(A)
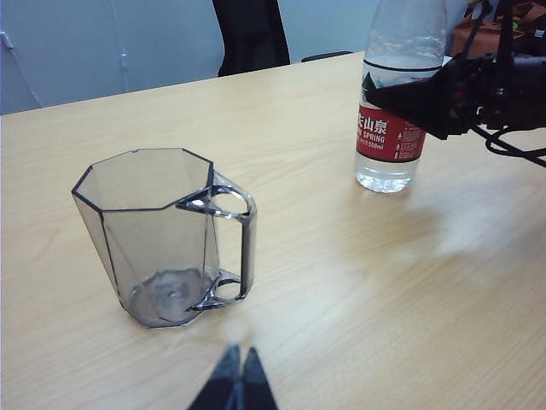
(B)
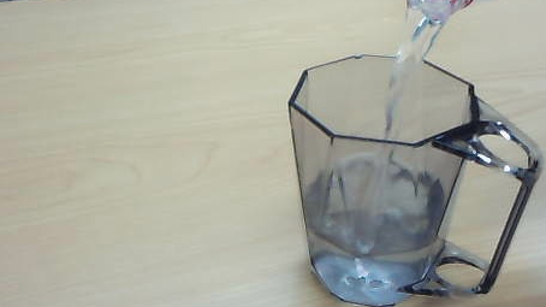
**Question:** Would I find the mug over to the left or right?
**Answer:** right

